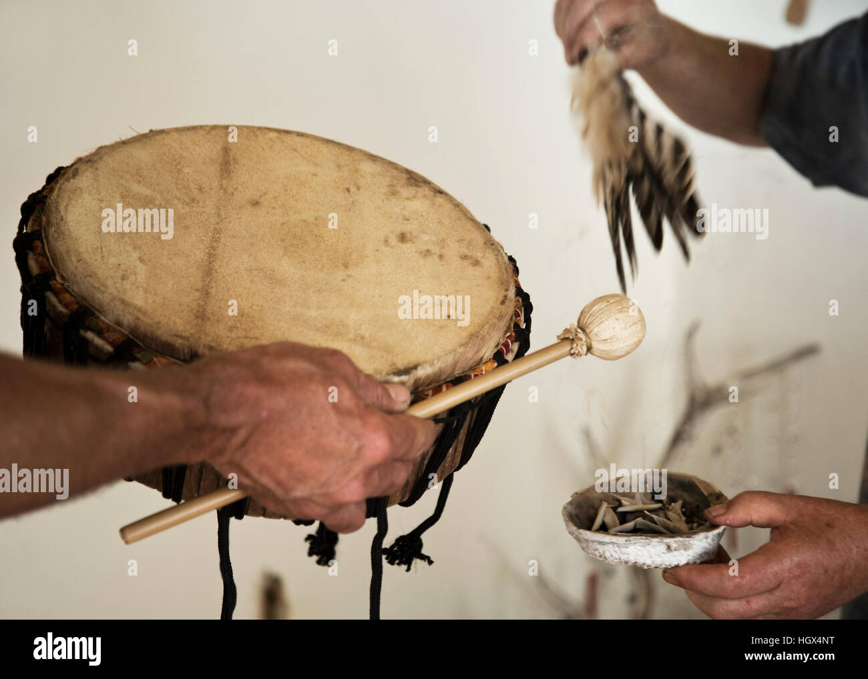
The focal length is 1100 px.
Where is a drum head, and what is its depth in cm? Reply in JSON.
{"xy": [278, 251], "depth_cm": 66.5}
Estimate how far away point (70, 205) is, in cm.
63.8
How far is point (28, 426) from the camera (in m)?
0.50
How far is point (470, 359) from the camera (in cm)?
65.8
